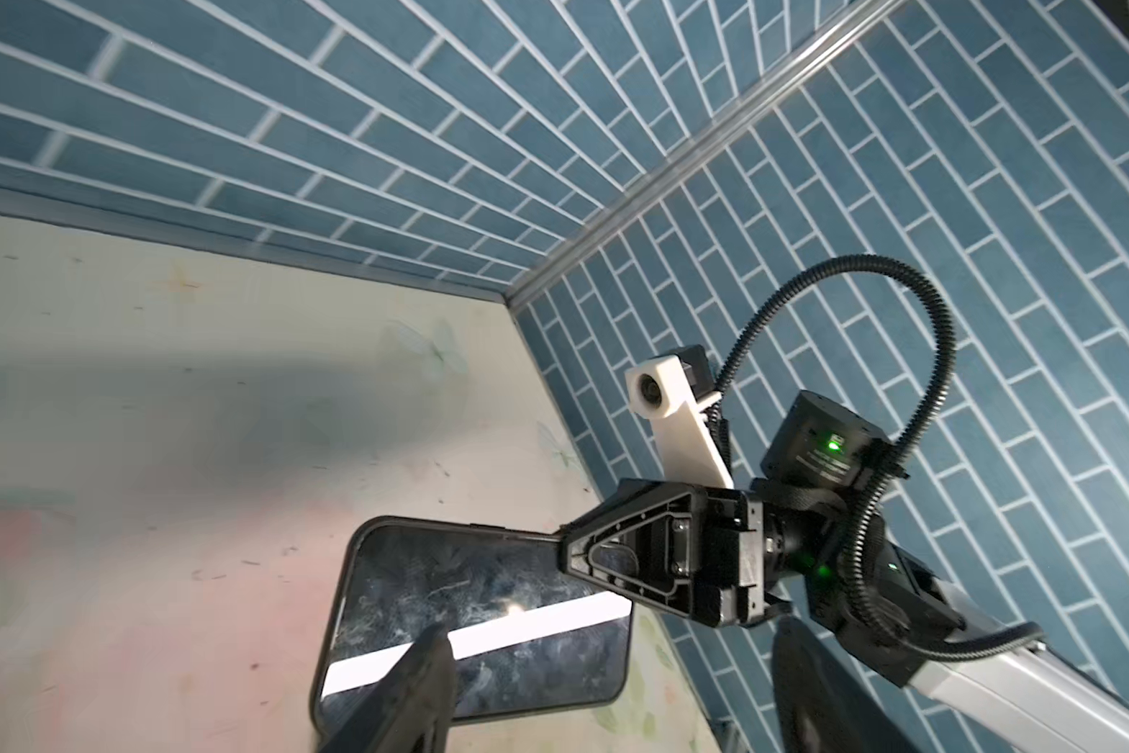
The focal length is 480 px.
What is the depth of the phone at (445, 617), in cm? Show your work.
True span ≈ 13.0 cm
Edges: (326, 630), (625, 598)
Span in the image = sqrt((625 - 326)^2 + (630 - 598)^2) = 301 px
Depth = focal length * true span / span in the image = 480 * 13.0 / 301 = 20.7 cm
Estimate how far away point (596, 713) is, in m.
0.514
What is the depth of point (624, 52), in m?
0.508
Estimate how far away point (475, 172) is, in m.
0.548
